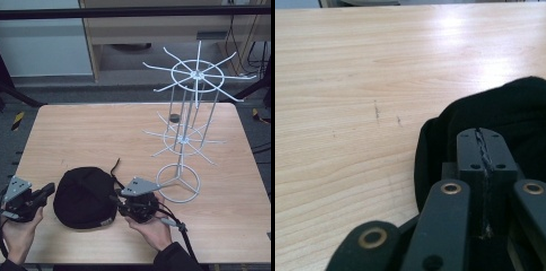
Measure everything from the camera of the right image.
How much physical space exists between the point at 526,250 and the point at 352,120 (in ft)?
0.732

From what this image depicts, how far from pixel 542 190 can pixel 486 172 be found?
0.061ft

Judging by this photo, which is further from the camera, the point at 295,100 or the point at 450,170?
the point at 295,100

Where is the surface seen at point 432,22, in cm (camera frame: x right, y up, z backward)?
(3.9, 19.7, -42.3)

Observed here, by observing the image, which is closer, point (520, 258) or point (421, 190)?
point (520, 258)

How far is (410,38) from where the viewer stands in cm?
38.4

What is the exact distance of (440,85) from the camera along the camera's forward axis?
11.90 inches

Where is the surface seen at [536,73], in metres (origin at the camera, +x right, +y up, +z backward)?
(0.177, 0.087, -0.320)

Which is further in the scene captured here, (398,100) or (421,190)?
(398,100)

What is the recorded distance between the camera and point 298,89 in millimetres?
297

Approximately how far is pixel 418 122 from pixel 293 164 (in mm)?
118

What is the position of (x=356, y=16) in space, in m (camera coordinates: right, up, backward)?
(-0.087, 0.200, -0.430)

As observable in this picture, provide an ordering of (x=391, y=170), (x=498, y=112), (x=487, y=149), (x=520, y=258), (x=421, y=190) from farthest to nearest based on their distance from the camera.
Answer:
1. (x=391, y=170)
2. (x=421, y=190)
3. (x=498, y=112)
4. (x=487, y=149)
5. (x=520, y=258)

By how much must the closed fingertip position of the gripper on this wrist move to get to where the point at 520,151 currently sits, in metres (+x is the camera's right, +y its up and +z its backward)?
(0.047, -0.004, -0.049)

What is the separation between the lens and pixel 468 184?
0.260 feet

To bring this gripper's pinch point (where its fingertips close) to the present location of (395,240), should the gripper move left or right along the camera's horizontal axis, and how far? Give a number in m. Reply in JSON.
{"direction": "left", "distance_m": 0.032}

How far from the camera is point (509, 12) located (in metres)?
0.462

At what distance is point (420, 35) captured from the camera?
0.389 m

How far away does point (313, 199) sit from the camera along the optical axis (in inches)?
8.07

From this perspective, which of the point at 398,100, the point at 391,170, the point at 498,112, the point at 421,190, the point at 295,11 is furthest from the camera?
the point at 295,11

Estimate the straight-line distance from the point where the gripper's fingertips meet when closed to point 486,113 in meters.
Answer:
0.055

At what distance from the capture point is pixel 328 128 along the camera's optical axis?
256 mm

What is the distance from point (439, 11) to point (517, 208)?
18.20 inches

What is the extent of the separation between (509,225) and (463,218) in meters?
0.028

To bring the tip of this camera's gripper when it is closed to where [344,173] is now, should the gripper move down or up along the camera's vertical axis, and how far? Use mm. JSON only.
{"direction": "down", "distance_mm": 25}

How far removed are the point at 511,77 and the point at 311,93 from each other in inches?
9.72

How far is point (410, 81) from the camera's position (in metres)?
0.307
